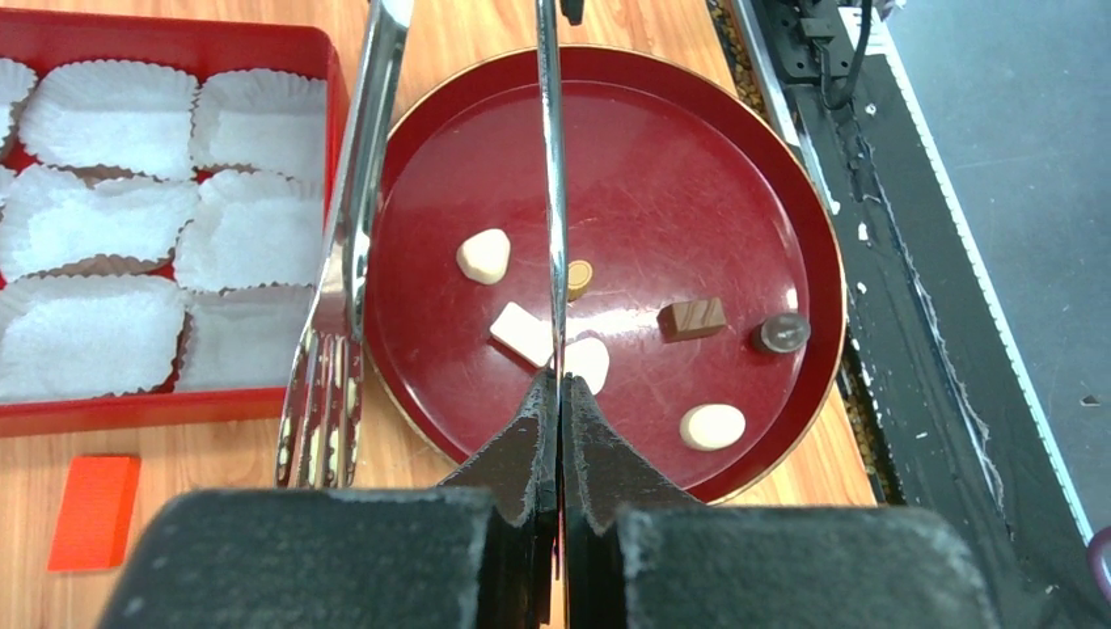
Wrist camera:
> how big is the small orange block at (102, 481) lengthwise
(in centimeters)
5.0 cm
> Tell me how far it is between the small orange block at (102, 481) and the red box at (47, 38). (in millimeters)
230 mm
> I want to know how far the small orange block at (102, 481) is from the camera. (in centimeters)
26.5 cm
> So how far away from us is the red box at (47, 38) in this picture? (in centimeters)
29.2 cm
